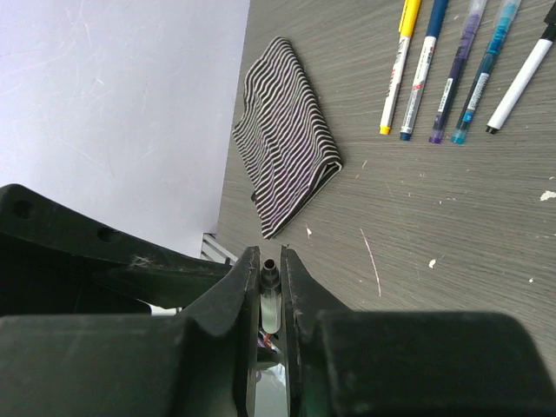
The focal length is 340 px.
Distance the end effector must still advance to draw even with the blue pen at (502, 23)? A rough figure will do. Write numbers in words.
eight inches

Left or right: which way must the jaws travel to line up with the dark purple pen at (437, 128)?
right

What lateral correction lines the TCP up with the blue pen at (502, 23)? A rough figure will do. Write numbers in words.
seven inches to the right

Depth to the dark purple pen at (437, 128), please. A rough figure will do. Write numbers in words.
twelve inches

